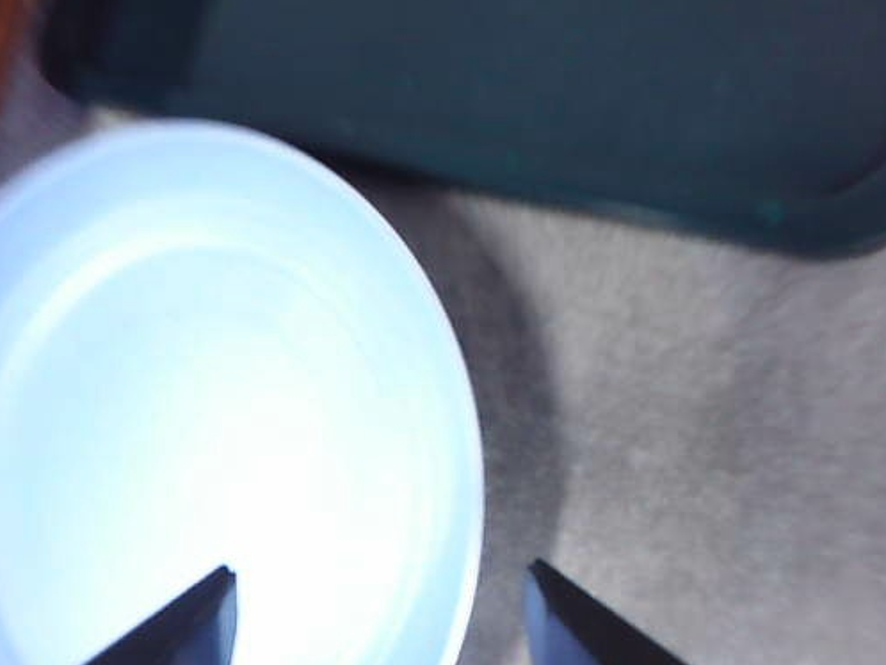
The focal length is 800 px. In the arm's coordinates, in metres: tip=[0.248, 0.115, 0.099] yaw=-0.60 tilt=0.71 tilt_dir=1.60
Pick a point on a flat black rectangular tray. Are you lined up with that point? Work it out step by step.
Flat black rectangular tray: at (506, 80)
Where the gripper would land if lowered vertically: (488, 579)
Gap right in the picture ≈ -0.002 m
Gap up in the picture ≈ 0.125 m
Picture right, in the arm's axes = (cos(yaw), sin(yaw)) = (cos(-0.60), sin(-0.60)) = (0.825, -0.565)
Picture up, in the arm's axes = (-sin(yaw), cos(yaw)) = (0.565, 0.825)
Move = gap right × picture right + gap up × picture up = -0.002 × (0.825, -0.565) + 0.125 × (0.565, 0.825) = (0.069, 0.104) m
Goal = tip + move = (0.248, 0.115) + (0.069, 0.104) = (0.317, 0.219) m
Distance to move = √(0.069² + 0.104²) = 0.125 m
Lined up (within 0.02 m)? 0.125 ≥ 0.02, so no
